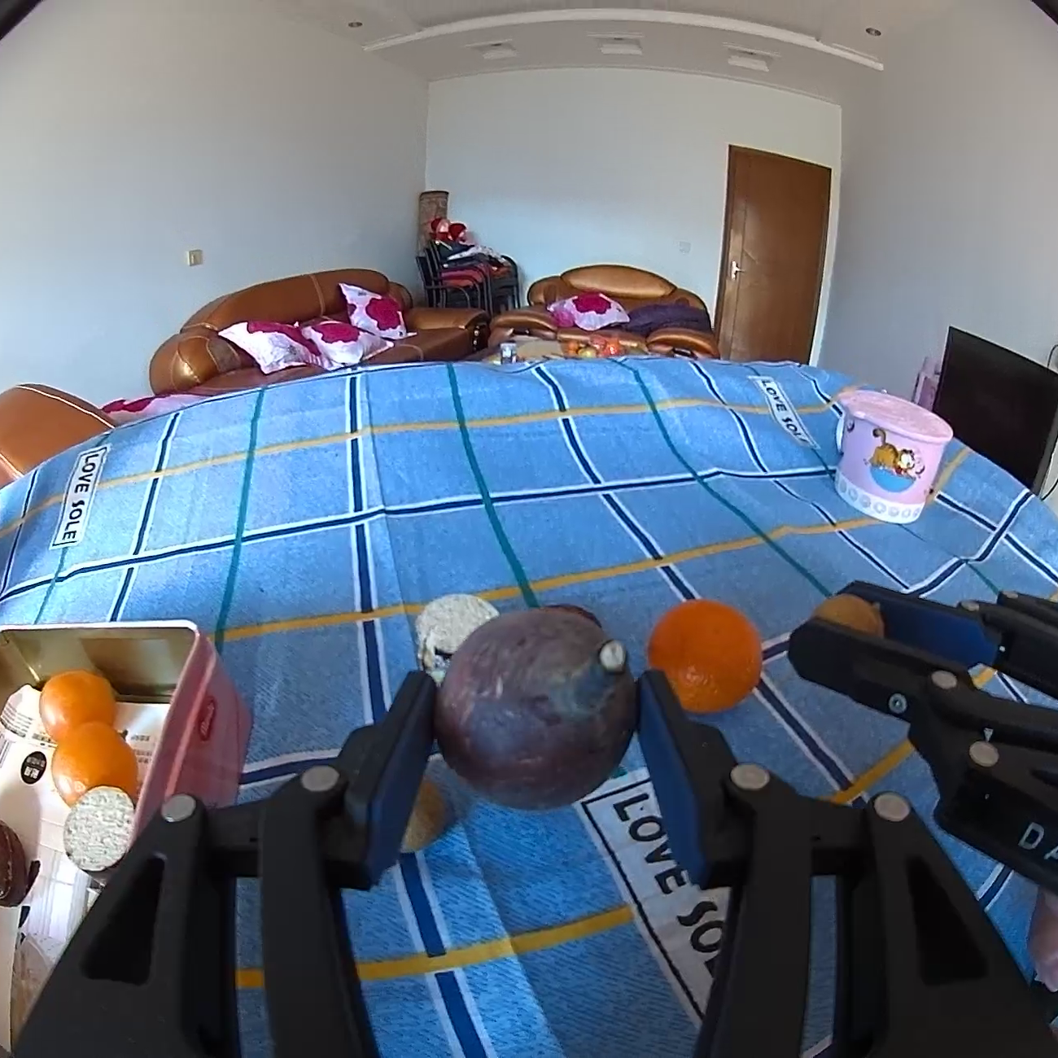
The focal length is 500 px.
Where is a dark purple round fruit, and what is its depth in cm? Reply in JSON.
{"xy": [538, 692], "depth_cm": 9.7}
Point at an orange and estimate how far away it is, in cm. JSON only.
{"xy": [705, 644], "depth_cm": 17.7}
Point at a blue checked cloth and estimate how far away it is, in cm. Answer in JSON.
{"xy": [294, 519], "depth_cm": 27.5}
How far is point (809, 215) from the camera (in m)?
2.903
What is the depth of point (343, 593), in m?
0.236
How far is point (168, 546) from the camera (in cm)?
25.0
